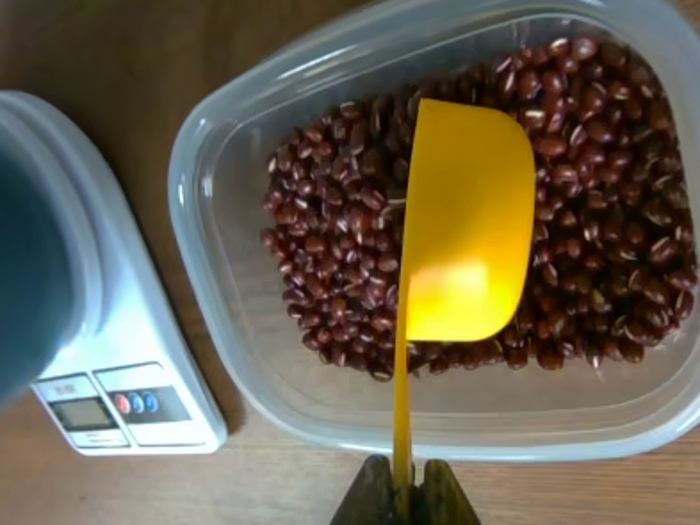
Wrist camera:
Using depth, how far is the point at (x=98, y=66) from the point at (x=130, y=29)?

roughly 3.3 centimetres

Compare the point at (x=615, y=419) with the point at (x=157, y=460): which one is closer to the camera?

the point at (x=615, y=419)

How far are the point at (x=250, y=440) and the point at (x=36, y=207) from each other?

roughly 16.2 centimetres

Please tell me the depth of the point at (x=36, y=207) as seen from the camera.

roughly 28.8 centimetres

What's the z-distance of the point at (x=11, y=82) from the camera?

roughly 35.3 centimetres

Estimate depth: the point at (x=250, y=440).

roughly 33.3 centimetres

